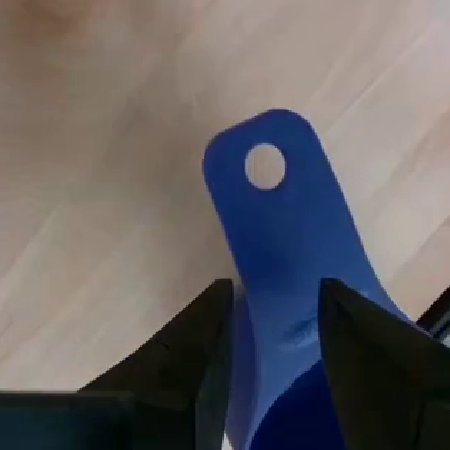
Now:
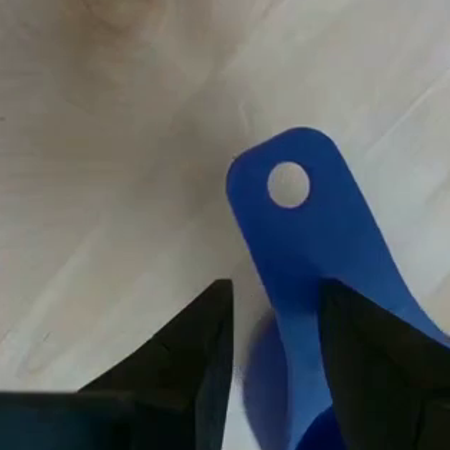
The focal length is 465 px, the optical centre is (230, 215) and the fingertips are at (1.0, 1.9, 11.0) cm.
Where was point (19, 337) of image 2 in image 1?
out of view
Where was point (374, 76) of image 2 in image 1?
[326, 62]
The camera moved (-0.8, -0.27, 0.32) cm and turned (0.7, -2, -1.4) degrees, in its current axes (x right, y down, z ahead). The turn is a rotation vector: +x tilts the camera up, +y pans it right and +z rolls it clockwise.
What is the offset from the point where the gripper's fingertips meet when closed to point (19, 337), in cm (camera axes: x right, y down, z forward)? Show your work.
In image 1: out of view, so can't triangulate
Depth ≈ 12.8 cm
Right of the camera = (x − centre x) × depth / focal length = (19 − 230) × 12.8 / 465 = -5.8 cm
Down from the camera = (y − centre y) × depth / focal length = (337 − 215) × 12.8 / 465 = 3.4 cm
Offset = (right, down, depth) − fingertips = (-5.8, 3.4, 12.8) − (1.0, 1.9, 11.0) = (-6.8, 1.5, 1.8) cm
Would the fingertips close on that exact spot? no
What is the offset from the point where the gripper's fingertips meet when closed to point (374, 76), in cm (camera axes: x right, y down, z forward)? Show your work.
In image 1: (326, 62)
Lens distortion: small
Without the rotation = (326, 62) rotated by (-0.7, 2, 1.4) degrees = (346, 70)
Disparity in x = 346 − 374 = -28 px
Pixels from centre = 346 − 230 = 116 px
Depth = (focal length × move right − pixels from centre × move ahead) / disparity = (465 × (-0.8) − 116 × 0.32) / (-28) = (-372 − 37.12) / (-28) = -409.12 / (-28) = 14.6 cm
Right of the camera = (x − centre x) × depth / focal length = (374 − 230) × 14.6 / 465 = 4.5 cm
Down from the camera = (y − centre y) × depth / focal length = (76 − 215) × 14.6 / 465 = -4.4 cm
Offset = (right, down, depth) − fingertips = (4.5, -4.4, 14.6) − (1.0, 1.9, 11.0) = (3.5, -6.3, 3.6) cm
Would the fingertips close on that exact spot? no
